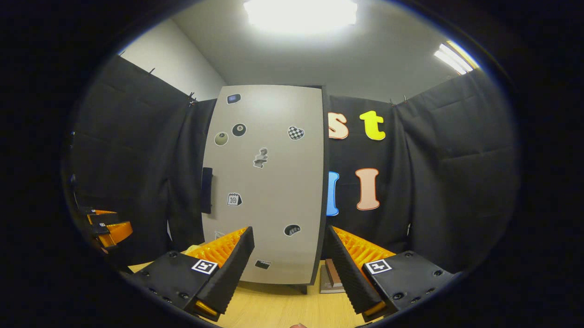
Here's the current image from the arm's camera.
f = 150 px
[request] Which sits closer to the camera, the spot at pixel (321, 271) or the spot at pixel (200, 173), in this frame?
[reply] the spot at pixel (321, 271)
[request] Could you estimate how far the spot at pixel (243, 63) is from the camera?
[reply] about 1679 mm
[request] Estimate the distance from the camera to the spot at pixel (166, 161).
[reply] about 826 mm
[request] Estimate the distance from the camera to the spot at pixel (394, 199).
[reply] about 773 mm
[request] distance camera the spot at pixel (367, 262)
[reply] about 65 mm
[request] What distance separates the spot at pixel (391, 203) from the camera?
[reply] about 775 mm
